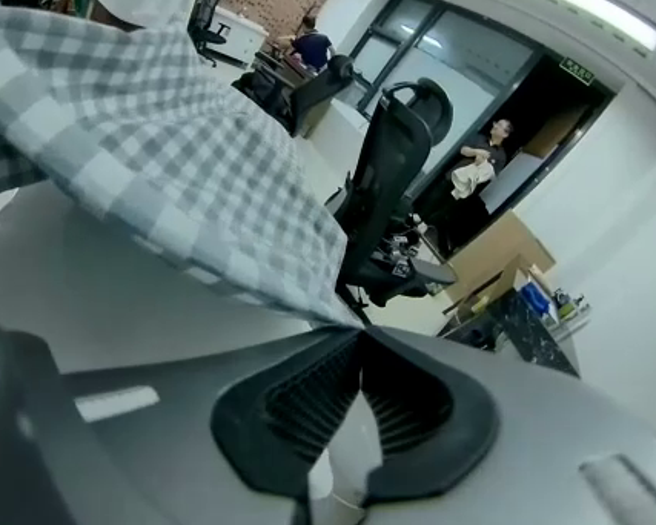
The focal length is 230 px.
**Report the depth value at the surface at x=394, y=45. Use m.**
Close to 2.33 m.

**How much distance separates the camera from the surface at x=380, y=243 (m)?**
I'd say 0.94 m.

**Work out how far the surface at x=291, y=8 is from the camera's viewpoint. Use m.**
The depth is 2.60 m.

**Depth of the surface at x=446, y=301 from the viewer (m)?**
It's roughly 2.04 m from the lens.

